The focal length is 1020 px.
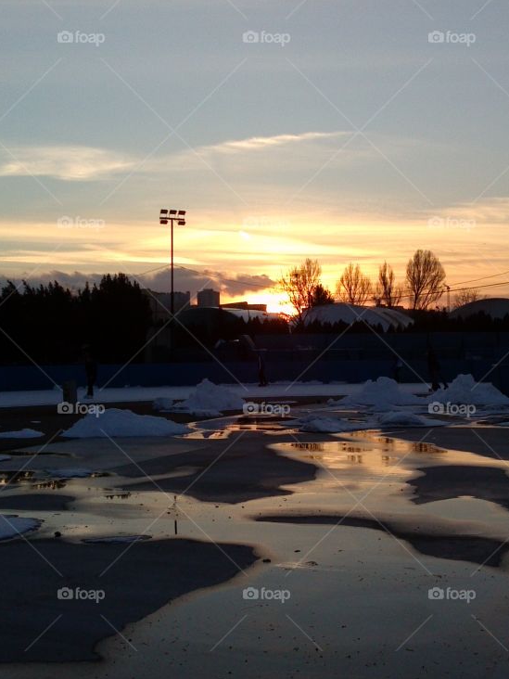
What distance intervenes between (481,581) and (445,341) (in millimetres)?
58157

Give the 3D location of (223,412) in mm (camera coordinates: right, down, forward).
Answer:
(-985, 2345, 32776)

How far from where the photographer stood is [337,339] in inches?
2553

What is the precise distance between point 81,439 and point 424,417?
382 inches

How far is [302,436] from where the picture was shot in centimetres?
2324

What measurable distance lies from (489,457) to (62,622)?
1197 cm

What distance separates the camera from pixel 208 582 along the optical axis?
341 inches

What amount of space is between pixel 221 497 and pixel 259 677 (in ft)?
23.9

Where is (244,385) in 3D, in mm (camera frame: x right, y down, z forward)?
(-496, 2234, 49502)

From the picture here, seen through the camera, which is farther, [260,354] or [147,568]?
[260,354]

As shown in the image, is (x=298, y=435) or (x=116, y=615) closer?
(x=116, y=615)

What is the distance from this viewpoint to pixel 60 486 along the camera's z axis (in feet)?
48.4

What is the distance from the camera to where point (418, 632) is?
712cm

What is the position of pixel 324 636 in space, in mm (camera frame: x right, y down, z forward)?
(486, 2051, 7009)

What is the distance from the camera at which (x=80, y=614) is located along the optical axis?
25.4 feet

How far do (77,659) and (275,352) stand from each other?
48.2m

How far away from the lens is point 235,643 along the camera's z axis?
22.8ft

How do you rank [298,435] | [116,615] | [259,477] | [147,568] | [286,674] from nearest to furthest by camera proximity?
[286,674]
[116,615]
[147,568]
[259,477]
[298,435]

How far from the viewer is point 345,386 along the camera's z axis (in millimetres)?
49436

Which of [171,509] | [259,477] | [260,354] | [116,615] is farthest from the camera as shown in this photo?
[260,354]

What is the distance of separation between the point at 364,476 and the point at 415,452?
4004 mm

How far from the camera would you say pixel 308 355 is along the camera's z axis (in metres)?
56.3

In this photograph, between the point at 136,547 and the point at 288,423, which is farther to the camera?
the point at 288,423
